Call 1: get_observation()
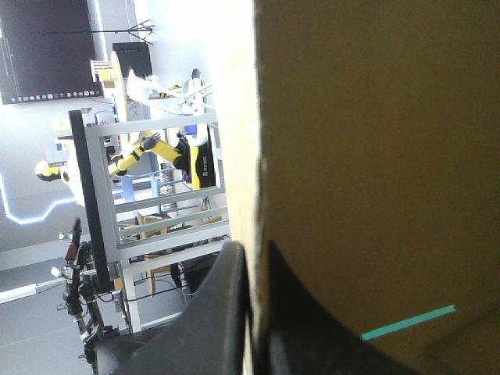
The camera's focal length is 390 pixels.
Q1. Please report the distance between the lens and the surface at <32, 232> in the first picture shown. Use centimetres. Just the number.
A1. 511

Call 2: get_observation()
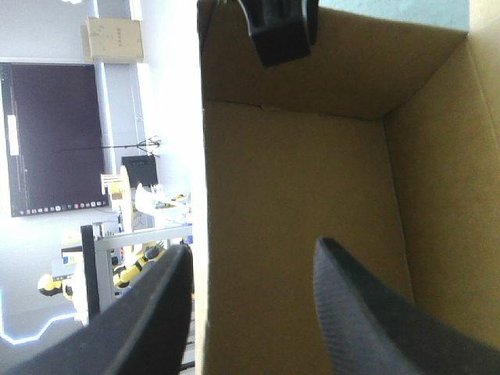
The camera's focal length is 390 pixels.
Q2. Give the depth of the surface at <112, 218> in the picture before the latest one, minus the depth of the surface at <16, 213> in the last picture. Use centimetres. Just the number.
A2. -260

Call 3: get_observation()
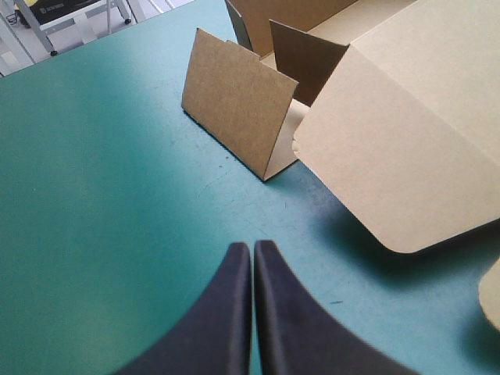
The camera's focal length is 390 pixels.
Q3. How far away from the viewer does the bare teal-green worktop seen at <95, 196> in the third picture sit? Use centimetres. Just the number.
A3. 42

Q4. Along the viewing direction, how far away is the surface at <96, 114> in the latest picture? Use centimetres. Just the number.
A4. 53

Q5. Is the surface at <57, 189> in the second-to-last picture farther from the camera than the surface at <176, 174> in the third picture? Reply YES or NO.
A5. YES

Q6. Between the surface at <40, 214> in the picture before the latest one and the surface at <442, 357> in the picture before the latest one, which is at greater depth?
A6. surface at <40, 214> in the picture before the latest one

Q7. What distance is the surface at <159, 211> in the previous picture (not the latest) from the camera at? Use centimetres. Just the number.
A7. 321

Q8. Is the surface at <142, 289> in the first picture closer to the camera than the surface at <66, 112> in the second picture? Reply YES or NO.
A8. YES

